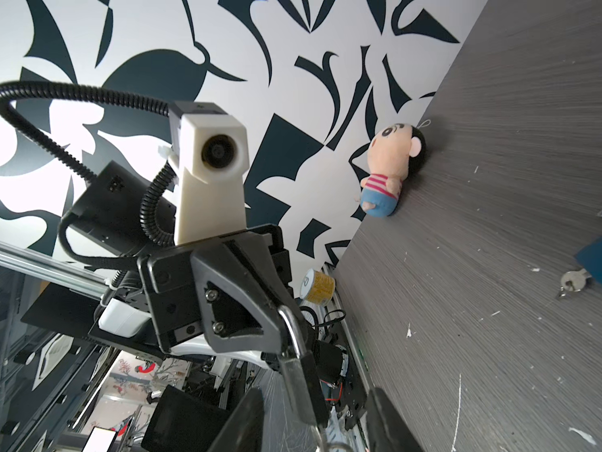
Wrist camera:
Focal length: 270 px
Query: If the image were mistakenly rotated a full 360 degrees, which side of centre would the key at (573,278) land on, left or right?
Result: right
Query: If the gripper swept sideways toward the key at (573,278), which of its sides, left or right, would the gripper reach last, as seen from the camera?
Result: right
